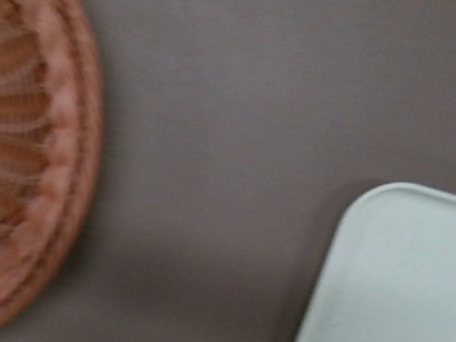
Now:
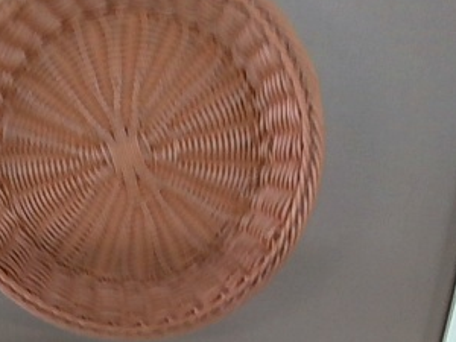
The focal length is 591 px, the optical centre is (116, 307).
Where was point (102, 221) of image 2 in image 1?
out of view
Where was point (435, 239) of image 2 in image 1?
[266, 311]
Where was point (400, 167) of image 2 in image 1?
[231, 207]
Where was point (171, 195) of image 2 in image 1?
out of view
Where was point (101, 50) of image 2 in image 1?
out of view
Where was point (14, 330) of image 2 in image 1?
out of view
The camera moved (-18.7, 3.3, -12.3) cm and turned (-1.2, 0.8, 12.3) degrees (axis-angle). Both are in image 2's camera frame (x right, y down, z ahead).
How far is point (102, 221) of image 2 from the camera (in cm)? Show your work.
In image 1: out of view, so can't triangulate
Depth ~ 50.1 cm
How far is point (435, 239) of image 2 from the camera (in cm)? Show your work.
In image 1: (266, 311)
Lens distortion: small
Without the rotation = (266, 311) rotated by (1.2, -0.8, -12.3) degrees = (253, 268)
Parallax in x = 253 - 435 = -182 px
Pixels from centre = 253 - 116 = 137 px
Depth = (focal length * move right - pixels from centre * move ahead) / parallax = (591 * (-18.7) - 137 * (-12.3)) / (-182) = (-11051.7 - (-1685.1)) / (-182) = -9366.6 / (-182) = 51.5 cm
